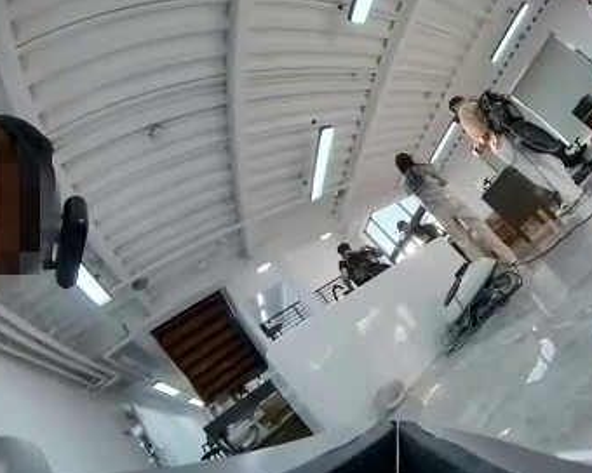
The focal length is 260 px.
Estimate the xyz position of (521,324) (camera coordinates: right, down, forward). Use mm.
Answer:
(623, 233, 526)

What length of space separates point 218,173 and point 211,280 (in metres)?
1.764

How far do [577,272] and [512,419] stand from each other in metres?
0.548

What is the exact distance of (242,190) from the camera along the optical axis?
3.461 meters

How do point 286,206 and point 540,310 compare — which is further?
point 286,206

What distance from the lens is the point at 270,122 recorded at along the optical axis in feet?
10.599

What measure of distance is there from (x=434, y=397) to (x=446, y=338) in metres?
0.691

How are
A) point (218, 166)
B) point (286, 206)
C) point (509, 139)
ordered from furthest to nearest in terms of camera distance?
point (286, 206) > point (218, 166) > point (509, 139)

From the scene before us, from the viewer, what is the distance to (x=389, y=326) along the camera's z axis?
1.233 metres

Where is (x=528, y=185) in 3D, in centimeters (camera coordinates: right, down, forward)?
(222.3, -65.2, 197.3)

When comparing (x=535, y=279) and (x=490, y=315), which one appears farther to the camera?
(x=490, y=315)

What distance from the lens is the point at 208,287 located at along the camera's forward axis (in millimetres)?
4266

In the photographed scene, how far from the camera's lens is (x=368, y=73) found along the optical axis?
10.869 ft

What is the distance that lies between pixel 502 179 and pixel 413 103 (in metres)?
2.544

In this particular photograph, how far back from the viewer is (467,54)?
3.622 meters

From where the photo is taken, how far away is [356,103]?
3.623 metres

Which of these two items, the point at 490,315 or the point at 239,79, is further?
the point at 239,79

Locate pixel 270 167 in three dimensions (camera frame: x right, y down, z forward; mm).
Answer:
(-356, -920, 3749)

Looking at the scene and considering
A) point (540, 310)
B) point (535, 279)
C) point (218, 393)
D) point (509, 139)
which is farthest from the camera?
point (218, 393)

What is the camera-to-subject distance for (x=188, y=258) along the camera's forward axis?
4.048m

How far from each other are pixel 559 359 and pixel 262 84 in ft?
10.621

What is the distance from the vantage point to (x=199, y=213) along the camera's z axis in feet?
11.755

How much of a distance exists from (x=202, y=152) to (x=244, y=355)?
3.841 m
